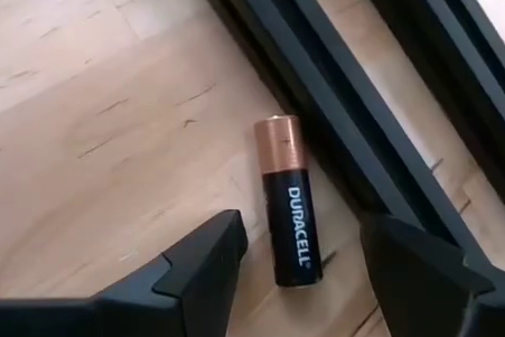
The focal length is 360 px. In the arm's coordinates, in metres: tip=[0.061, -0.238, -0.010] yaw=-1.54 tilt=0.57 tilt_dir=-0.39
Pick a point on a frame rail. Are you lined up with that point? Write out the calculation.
Frame rail: pixel (355, 127)
Where the gripper would land: (307, 221)
Error right in the picture ≈ 0.012 m
Error up in the picture ≈ 0.028 m
Picture right, in the arm's axes = (cos(yaw), sin(yaw)) = (cos(-1.54), sin(-1.54)) = (0.031, -1.000)
Picture up, in the arm's axes = (-sin(yaw), cos(yaw)) = (1.000, 0.031)
Move = error right · picture right + error up · picture up = 0.012 · (0.031, -1.000) + 0.028 · (1.000, 0.031) = (0.028, -0.011) m
New position = tip + move = (0.061, -0.238) + (0.028, -0.011) = (0.089, -0.249) m
Length of the move = √(0.028² + (-0.011)²) = 0.030 m
Lined up (within 0.02 m)? 0.030 ≥ 0.02, so no
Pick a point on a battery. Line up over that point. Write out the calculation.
Battery: pixel (288, 216)
Where the gripper would land: (307, 221)
Error right in the picture ≈ -0.008 m
Error up in the picture ≈ 0.001 m
Picture right, in the arm's axes = (cos(yaw), sin(yaw)) = (cos(-1.54), sin(-1.54)) = (0.031, -1.000)
Picture up, in the arm's axes = (-sin(yaw), cos(yaw)) = (1.000, 0.031)
Move = error right · picture right + error up · picture up = -0.008 · (0.031, -1.000) + 0.001 · (1.000, 0.031) = (0.001, 0.008) m
New position = tip + move = (0.061, -0.238) + (0.001, 0.008) = (0.062, -0.230) m
Length of the move = √(0.001² + 0.008²) = 0.008 m
Already lined up (within 0.02 m)? 0.008 < 0.02, so yes
